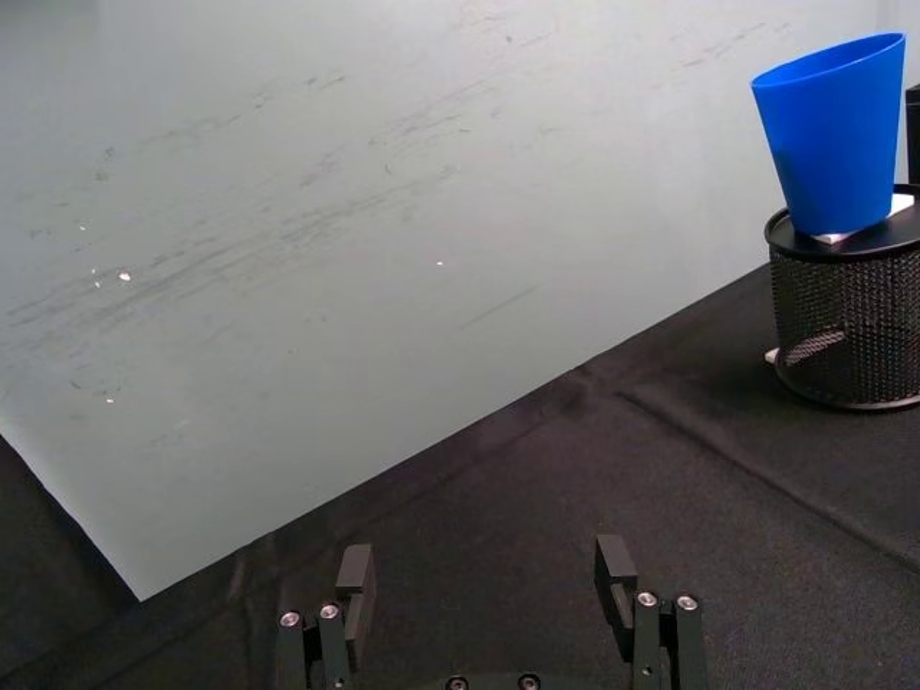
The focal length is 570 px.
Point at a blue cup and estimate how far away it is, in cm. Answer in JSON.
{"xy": [828, 104], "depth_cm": 25.3}
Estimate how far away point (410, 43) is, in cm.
62.3
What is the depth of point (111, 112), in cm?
55.0
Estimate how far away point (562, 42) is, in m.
0.679
